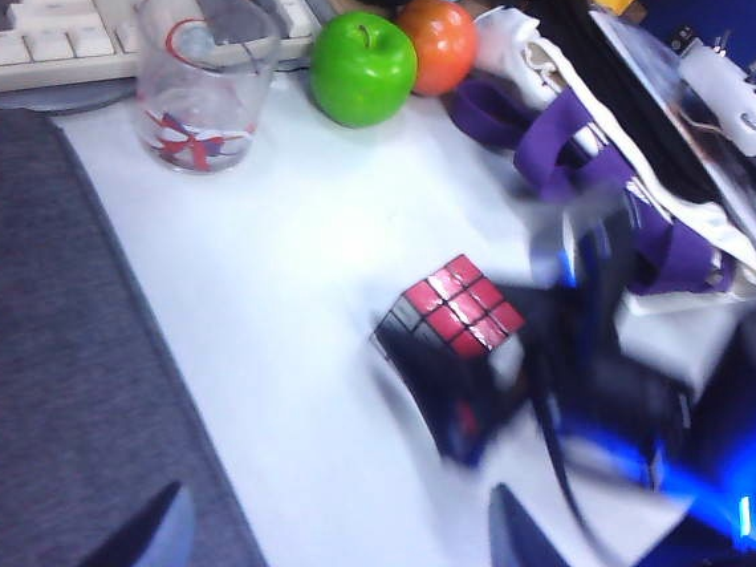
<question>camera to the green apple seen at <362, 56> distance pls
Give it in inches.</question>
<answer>16.8 in.</answer>
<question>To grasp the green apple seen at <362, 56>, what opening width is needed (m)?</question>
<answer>0.077 m.</answer>
